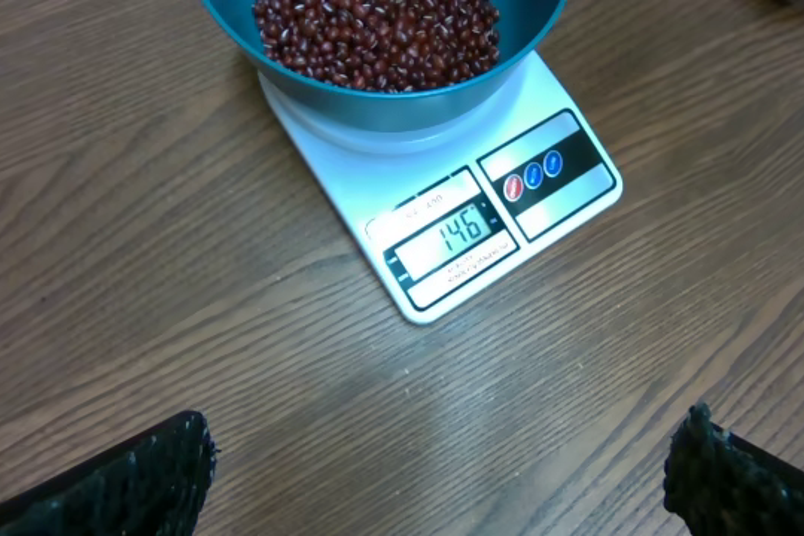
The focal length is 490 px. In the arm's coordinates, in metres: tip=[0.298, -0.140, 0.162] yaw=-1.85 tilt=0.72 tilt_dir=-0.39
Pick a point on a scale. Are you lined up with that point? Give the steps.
Scale: at (559, 209)
Where the gripper would land if it went straight down: (417, 411)
Error right in the image ≈ 0.077 m
Error up in the image ≈ 0.113 m
Image right, in the arm's axes = (cos(yaw), sin(yaw)) = (cos(-1.85), sin(-1.85)) = (-0.276, -0.961)
Image up, in the arm's axes = (-sin(yaw), cos(yaw)) = (0.961, -0.276)
Move = error right × image right + error up × image up = 0.077 × (-0.276, -0.961) + 0.113 × (0.961, -0.276) = (0.087, -0.105) m
Goal = tip + move = (0.298, -0.140) + (0.087, -0.105) = (0.385, -0.245) m
Length of the move = √(0.087² + (-0.105)²) = 0.136 m
Lined up (within 0.02 m)? 0.136 ≥ 0.02, so no
